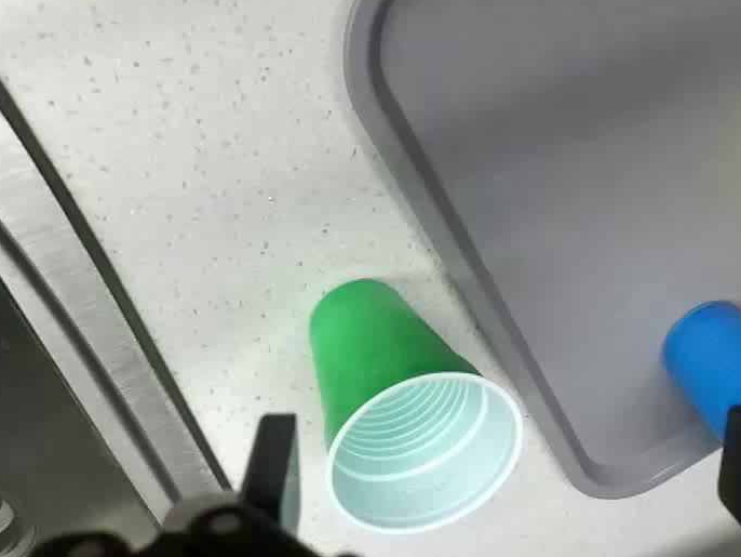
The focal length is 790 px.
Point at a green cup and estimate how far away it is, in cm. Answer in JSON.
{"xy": [425, 422], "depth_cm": 41.5}
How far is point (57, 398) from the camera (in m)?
0.451
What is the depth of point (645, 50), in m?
0.400
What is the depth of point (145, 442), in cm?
44.9
